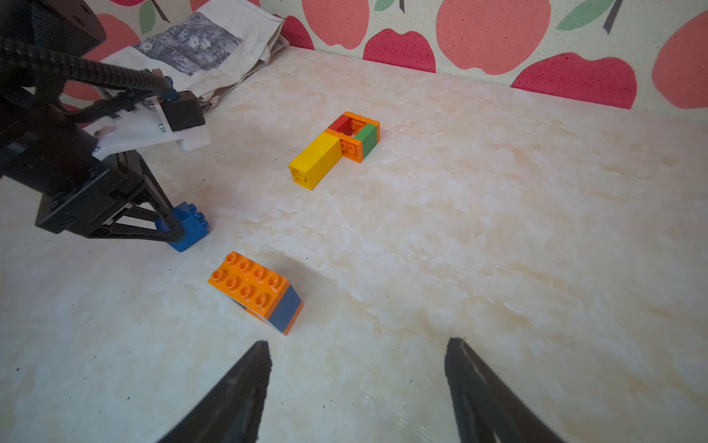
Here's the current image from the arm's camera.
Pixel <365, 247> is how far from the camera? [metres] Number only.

0.287

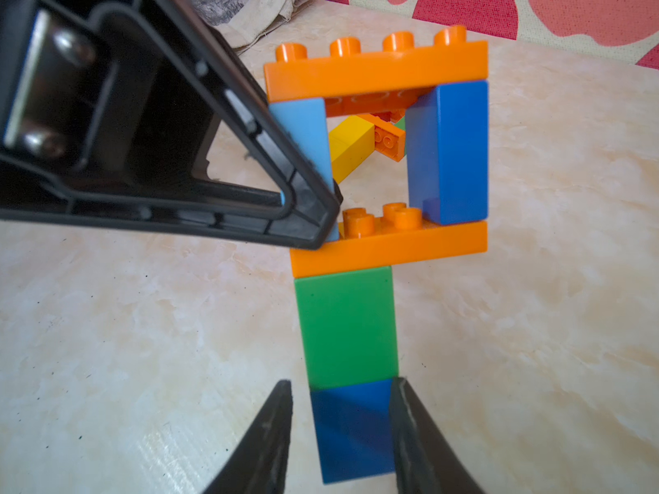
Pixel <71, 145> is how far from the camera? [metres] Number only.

0.060

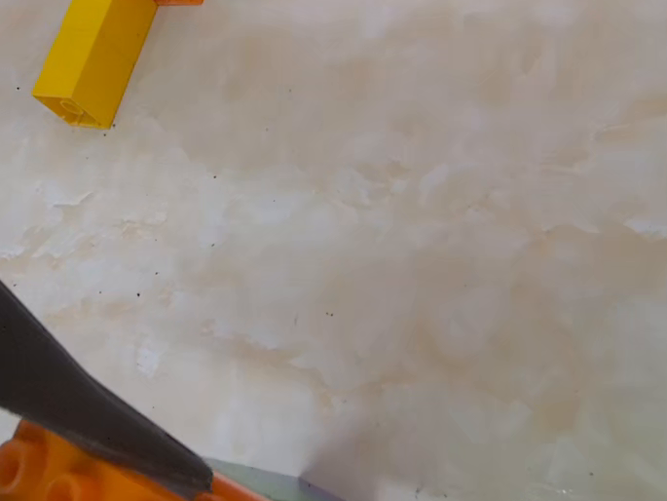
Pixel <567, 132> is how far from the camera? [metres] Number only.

0.259

